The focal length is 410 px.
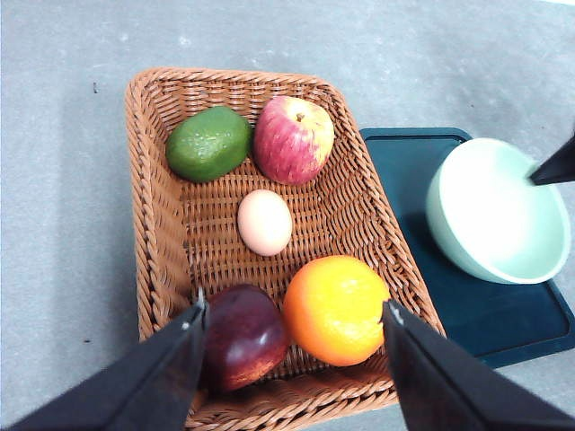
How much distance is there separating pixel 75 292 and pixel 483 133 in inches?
19.43

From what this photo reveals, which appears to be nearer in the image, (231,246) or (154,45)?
(231,246)

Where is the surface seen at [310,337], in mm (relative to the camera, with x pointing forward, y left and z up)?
(273, -8, -82)

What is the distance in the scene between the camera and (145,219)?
277mm

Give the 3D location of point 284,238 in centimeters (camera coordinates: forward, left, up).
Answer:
(32.3, 1.2, -1.9)

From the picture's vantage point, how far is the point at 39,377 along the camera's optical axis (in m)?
0.269

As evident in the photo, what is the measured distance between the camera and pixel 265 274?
339 millimetres

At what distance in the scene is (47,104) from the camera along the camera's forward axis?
1.263 ft

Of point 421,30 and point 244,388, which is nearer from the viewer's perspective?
point 244,388

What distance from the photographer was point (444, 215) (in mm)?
343

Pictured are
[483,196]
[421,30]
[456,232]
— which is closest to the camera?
[456,232]

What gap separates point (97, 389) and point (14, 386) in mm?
245

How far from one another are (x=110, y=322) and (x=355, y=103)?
1.178ft

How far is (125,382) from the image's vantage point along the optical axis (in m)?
0.082

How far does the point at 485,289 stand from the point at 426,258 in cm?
6.4

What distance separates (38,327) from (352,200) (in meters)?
0.258

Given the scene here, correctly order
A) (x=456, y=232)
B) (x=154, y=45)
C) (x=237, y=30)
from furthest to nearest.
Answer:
(x=237, y=30)
(x=154, y=45)
(x=456, y=232)

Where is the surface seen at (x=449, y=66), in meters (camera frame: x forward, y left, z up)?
(0.598, -0.219, 0.216)

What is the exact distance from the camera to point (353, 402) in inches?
9.76

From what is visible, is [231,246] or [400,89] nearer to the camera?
[231,246]

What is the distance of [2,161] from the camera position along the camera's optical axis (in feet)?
1.126

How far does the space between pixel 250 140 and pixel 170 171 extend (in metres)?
0.074

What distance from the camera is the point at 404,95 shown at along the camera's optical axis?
534 millimetres
